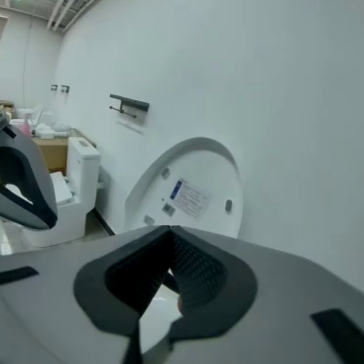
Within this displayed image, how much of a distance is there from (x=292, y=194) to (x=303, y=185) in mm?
50

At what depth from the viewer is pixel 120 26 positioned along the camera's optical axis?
789mm

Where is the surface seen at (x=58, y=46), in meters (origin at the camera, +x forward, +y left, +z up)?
(2.117, 3.170, 3.300)

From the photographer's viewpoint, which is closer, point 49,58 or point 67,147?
point 67,147

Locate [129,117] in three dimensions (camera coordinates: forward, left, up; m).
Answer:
(0.848, 0.332, 0.399)

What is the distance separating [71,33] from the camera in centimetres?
165.3

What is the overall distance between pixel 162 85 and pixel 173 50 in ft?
0.677

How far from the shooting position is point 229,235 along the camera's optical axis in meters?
0.481

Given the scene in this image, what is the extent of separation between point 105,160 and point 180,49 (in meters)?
0.935

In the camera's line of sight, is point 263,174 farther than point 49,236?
No

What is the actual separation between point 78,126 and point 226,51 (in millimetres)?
1650

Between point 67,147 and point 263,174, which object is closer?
point 263,174

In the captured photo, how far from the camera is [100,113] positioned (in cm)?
105.0

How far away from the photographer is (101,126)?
3.473 ft

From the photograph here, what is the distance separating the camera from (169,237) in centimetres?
10.7

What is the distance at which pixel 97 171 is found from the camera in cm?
88.9

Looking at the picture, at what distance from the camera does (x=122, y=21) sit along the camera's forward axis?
76.6cm
